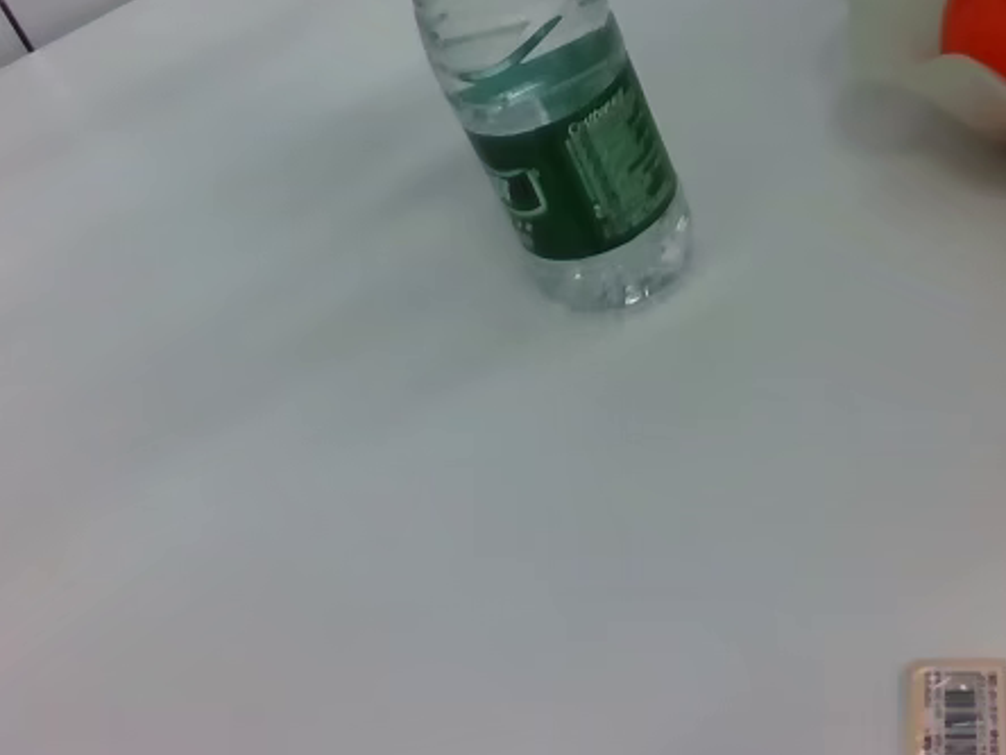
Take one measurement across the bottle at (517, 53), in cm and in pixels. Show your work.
Actual size ≈ 5.9 cm
Edges: (443, 86), (611, 12)
Size in the image = sqrt((611 - 443)^2 + (86 - 12)^2) = 184 px
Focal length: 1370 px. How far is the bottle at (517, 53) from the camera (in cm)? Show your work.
Depth = focal length * actual size / size in the image = 1370 * 5.9 / 184 = 43.9 cm
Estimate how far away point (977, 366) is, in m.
0.398
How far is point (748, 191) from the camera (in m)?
0.507
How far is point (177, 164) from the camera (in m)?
0.685
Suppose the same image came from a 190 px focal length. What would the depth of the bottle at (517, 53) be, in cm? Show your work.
Depth = focal length * actual size / size in the image = 190 * 5.9 / 184 = 6.1 cm
